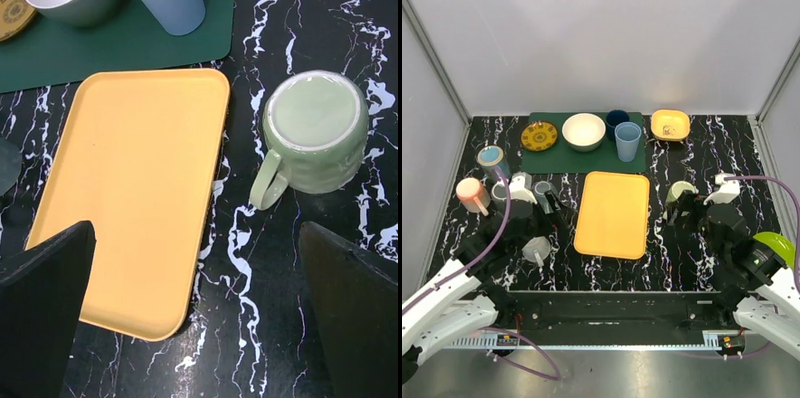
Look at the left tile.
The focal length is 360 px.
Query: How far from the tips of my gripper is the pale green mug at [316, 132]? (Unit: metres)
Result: 0.164 metres
